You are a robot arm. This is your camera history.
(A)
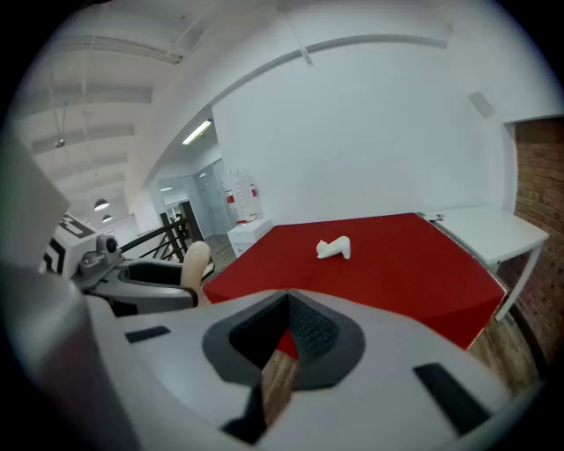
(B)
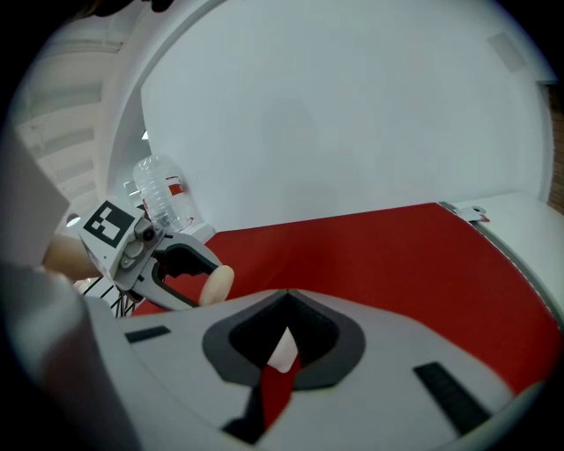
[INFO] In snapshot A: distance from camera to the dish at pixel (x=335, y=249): 22.6 inches
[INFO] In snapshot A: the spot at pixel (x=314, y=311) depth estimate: 2.7 inches
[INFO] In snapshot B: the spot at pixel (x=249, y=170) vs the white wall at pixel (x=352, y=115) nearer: the white wall at pixel (x=352, y=115)
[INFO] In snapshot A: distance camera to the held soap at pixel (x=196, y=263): 5.1 inches
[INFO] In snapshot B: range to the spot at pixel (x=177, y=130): 21.0 inches
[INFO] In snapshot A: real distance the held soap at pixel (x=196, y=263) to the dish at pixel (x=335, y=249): 21.9 inches
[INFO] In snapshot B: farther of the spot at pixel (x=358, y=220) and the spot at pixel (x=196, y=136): the spot at pixel (x=196, y=136)
